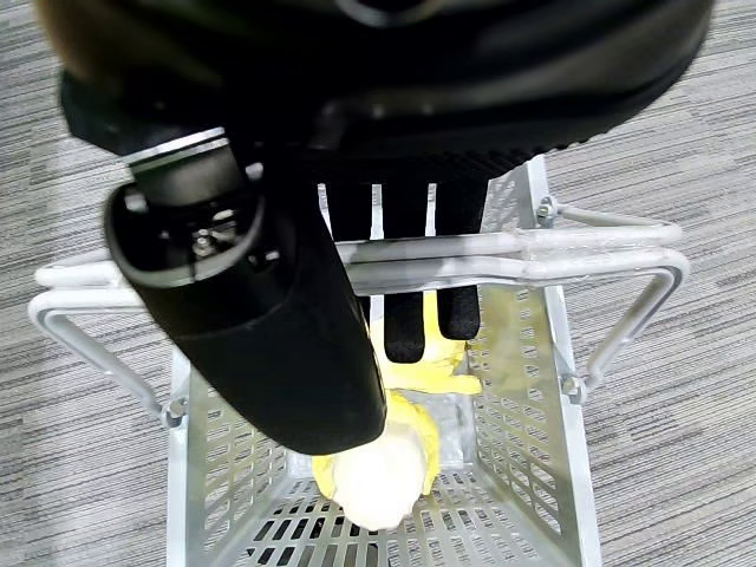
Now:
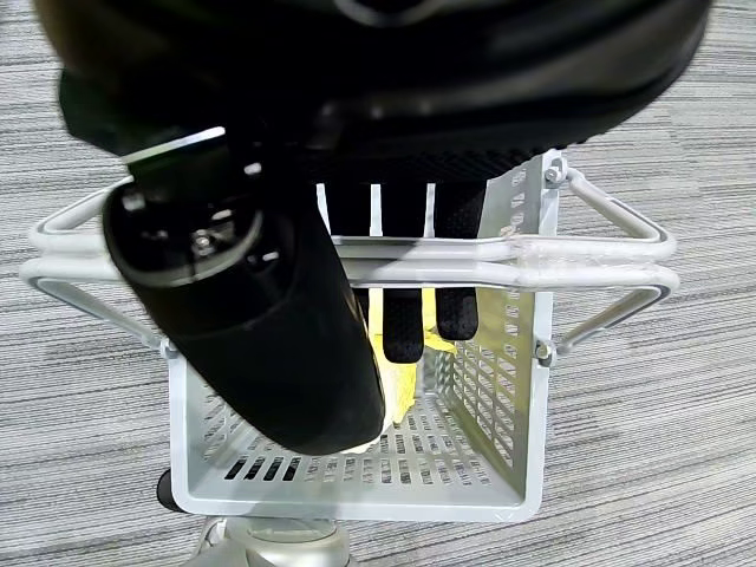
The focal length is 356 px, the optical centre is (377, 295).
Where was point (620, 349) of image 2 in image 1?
[687, 340]
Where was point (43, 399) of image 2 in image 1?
[132, 469]
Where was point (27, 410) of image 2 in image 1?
[120, 481]
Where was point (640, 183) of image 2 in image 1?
[671, 166]
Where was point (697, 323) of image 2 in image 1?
out of view
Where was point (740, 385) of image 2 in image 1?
out of view
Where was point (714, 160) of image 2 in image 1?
[744, 128]
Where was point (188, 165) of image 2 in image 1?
on the gripper
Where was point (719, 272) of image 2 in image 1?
out of view
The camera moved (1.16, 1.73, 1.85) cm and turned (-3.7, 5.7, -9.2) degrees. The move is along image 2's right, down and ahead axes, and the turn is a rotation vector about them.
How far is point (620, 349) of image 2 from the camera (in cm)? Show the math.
In image 1: (687, 340)
Lens distortion: small
Corrected for the turn = (687, 340) rotated by (3.7, -5.7, 9.2) degrees = (619, 357)
Disparity in y = 357 − 349 = 8 px, too small to triangulate
Depth by eye ≈ 66.7 cm
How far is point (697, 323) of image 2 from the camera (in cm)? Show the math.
In image 1: out of view, so can't triangulate
Depth by eye ≈ 70.0 cm
